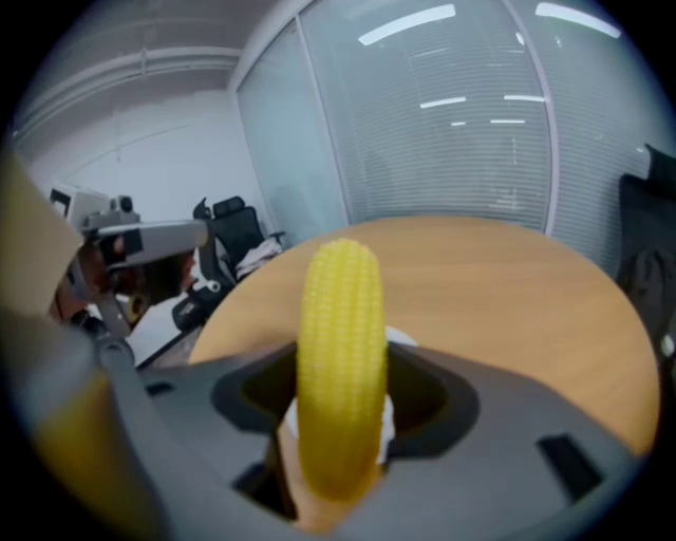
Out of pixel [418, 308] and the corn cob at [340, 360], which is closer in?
corn cob at [340, 360]
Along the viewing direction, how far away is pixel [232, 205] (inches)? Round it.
58
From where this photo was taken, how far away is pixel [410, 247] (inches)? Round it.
16
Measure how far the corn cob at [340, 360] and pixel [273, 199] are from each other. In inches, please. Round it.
70
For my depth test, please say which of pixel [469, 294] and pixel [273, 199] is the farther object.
pixel [273, 199]
